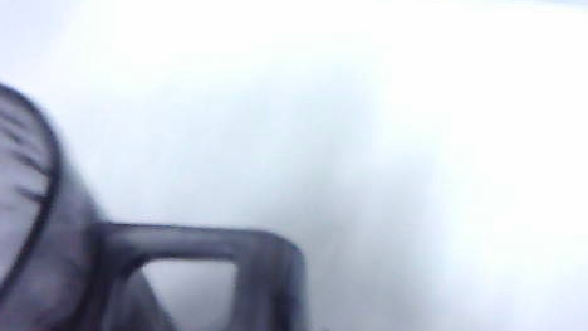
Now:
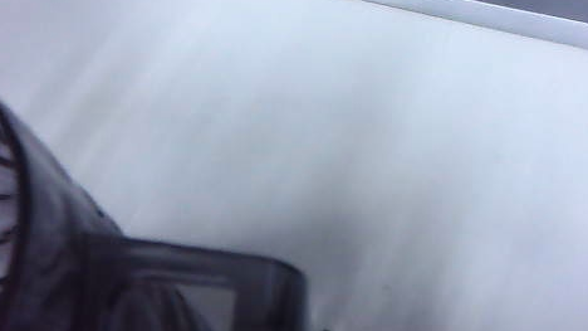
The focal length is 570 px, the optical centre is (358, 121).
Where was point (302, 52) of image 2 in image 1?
[258, 19]
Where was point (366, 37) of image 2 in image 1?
[317, 0]
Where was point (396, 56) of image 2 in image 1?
[346, 15]
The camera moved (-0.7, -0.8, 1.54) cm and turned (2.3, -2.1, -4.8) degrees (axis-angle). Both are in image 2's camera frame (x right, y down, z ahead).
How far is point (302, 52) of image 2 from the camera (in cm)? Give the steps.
Same point in image 1: (258, 19)
Lens distortion: small
With the camera's turn undone = (258, 19) rotated by (-2.3, 2.1, 4.8) degrees = (288, 36)
Disparity in y = 36 - 52 = -16 px
Pixels from centre = 36 - 121 = -85 px
Depth = (focal length · move down - pixels from centre · move ahead) / disparity = (570 · (-0.8) - (-85) · 1.54) / (-16) = (-456 - (-130.9)) / (-16) = -325.1 / (-16) = 20.3 cm
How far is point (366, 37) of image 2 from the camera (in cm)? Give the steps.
Same point in image 1: (317, 0)
Lens distortion: small
With the camera's turn undone = (317, 0) rotated by (-2.3, 2.1, 4.8) degrees = (347, 22)
Disparity in x = 347 - 366 = -19 px
Pixels from centre = 347 - 358 = -11 px
Depth = (focal length · move right - pixels from centre · move ahead) / disparity = (570 · (-0.7) - (-11) · 1.54) / (-19) = (-399 - (-16.94)) / (-19) = -382.06 / (-19) = 20.1 cm
